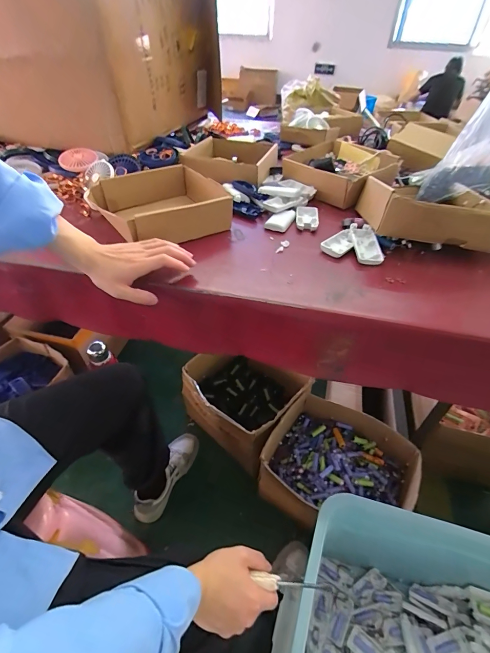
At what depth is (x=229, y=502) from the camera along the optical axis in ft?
4.03

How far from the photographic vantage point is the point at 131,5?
720 millimetres

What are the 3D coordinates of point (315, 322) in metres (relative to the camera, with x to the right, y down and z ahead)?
(0.106, -0.007, 0.477)

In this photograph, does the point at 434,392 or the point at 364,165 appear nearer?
the point at 434,392

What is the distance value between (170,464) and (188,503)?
405mm

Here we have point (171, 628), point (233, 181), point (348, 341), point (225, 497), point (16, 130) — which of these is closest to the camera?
point (171, 628)

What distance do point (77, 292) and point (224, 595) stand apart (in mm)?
491

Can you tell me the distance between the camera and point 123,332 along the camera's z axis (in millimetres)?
577

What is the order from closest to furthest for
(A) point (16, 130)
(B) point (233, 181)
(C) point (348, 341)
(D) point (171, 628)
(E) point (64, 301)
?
1. (D) point (171, 628)
2. (C) point (348, 341)
3. (E) point (64, 301)
4. (B) point (233, 181)
5. (A) point (16, 130)

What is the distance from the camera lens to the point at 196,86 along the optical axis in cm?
102.3

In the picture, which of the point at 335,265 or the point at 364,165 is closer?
the point at 335,265

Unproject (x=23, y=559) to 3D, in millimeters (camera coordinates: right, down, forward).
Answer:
(-275, 289, 397)

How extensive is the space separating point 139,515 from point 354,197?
3.306 feet

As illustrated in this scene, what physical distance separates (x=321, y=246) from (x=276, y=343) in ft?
0.68

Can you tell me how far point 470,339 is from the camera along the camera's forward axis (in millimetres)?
447

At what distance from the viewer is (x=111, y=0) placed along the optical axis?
0.69 meters

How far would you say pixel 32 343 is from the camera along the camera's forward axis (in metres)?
1.07

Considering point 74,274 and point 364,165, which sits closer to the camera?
point 74,274

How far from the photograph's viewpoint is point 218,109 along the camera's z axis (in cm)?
111.5

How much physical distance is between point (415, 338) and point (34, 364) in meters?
1.11

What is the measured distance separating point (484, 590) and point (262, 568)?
0.61m

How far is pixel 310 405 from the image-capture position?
965 mm

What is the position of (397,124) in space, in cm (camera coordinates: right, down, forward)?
(50.0, -66.1, 105.0)
